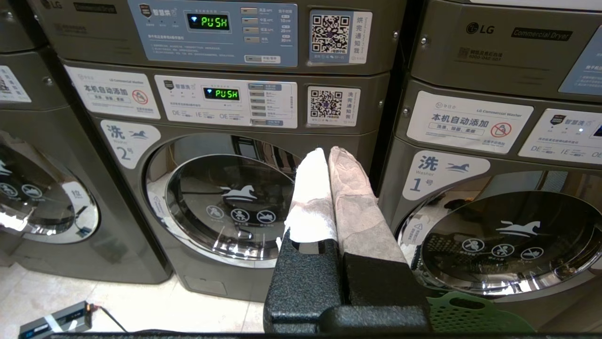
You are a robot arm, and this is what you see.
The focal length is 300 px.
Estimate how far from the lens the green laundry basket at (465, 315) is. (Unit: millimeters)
Approx. 961 millimeters.
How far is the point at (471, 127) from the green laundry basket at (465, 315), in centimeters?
Approx. 70.5 centimeters.
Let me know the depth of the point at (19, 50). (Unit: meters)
Approx. 0.619 meters.
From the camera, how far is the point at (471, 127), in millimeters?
Approx. 559 millimeters.
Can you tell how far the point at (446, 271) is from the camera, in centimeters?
Approx. 87.5 centimeters.
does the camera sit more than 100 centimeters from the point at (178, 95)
No.
